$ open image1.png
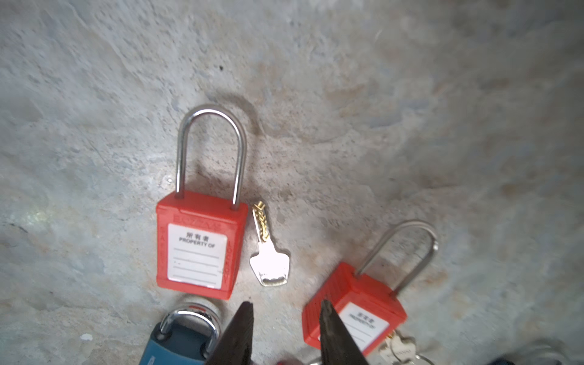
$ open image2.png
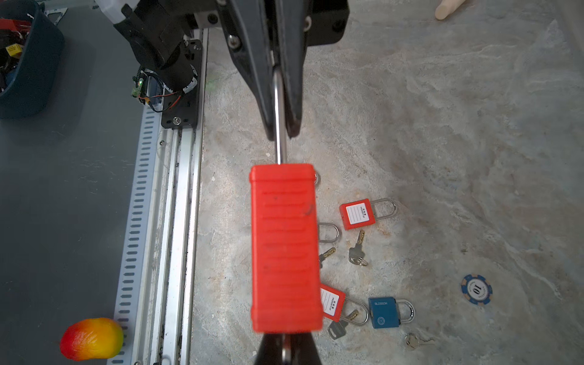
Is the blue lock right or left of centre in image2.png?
right
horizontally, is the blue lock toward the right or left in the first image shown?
left
